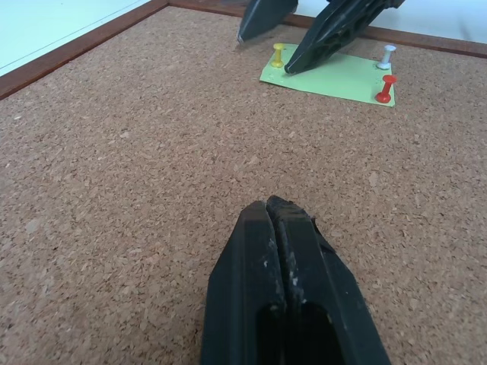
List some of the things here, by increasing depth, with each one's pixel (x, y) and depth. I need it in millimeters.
cork board: [128, 169]; 124 mm
red push pin: [383, 96]; 158 mm
green paper note: [346, 77]; 177 mm
yellow push pin: [277, 62]; 184 mm
white push pin: [385, 64]; 185 mm

